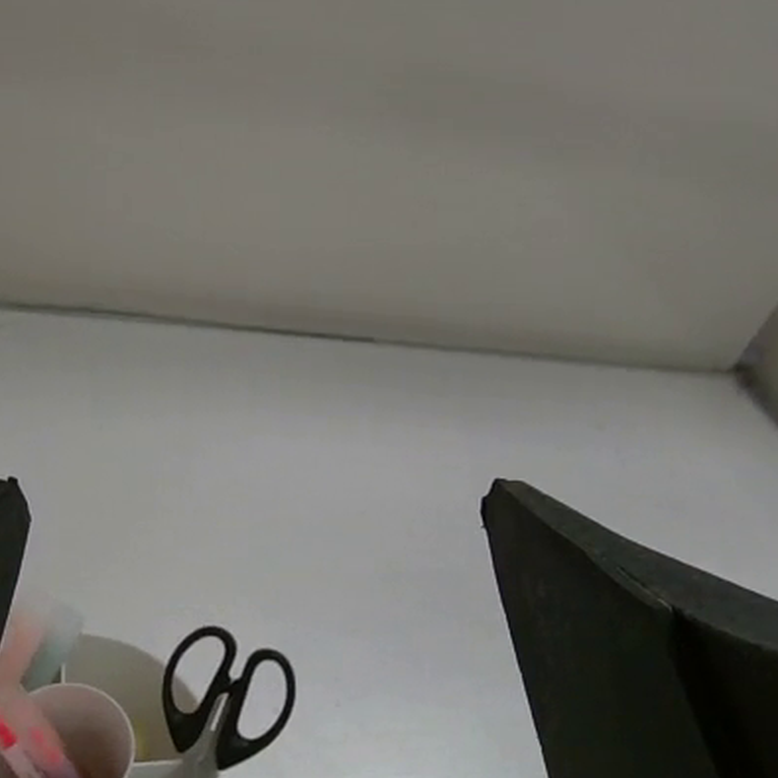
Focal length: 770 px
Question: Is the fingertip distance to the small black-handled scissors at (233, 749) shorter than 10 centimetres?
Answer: no

